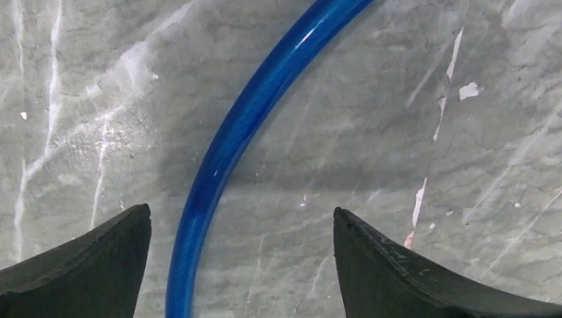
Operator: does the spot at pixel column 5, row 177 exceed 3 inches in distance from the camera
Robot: yep
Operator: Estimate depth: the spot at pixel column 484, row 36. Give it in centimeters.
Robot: Its depth is about 14.2 centimeters.
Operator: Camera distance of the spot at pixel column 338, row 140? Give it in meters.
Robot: About 0.156 meters from the camera.
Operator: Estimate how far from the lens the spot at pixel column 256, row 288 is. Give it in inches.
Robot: Maybe 7.4 inches.
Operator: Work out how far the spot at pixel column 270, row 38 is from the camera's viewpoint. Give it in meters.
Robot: Estimated at 0.137 meters.
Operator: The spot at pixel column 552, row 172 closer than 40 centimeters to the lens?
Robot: yep
